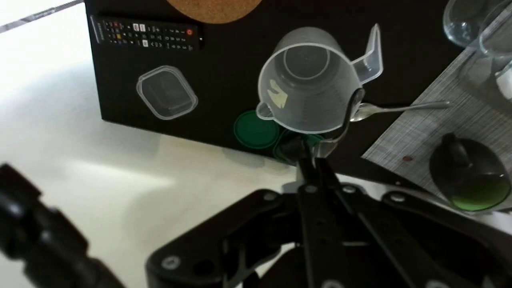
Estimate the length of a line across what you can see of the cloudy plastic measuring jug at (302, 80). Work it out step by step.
Real size ≈ 14.6 cm
Endpoints: (258, 82), (375, 77)
Apparent size = √((375 − 258)² + (82 − 77)²) = 117 px
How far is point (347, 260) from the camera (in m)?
0.078
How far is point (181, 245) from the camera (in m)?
0.092
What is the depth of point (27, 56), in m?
0.716
